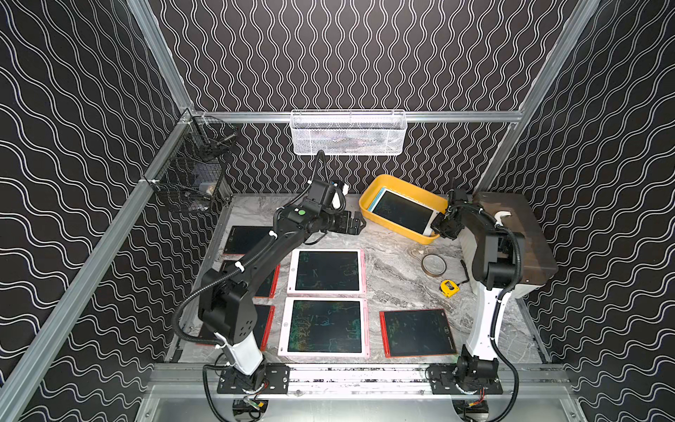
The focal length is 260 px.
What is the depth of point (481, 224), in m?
0.68
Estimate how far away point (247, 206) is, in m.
1.19
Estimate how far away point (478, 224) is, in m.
0.70
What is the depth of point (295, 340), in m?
0.83
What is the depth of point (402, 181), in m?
1.19
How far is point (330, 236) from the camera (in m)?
1.08
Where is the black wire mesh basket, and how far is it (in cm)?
(191, 173), 91.8 cm
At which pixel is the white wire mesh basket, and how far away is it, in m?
(316, 132), 1.298 m
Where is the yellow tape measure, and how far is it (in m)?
(448, 288), 0.918 m
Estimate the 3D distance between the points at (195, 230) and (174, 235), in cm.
14.3
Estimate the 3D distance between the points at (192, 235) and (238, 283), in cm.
64.2
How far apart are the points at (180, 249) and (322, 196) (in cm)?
60.4
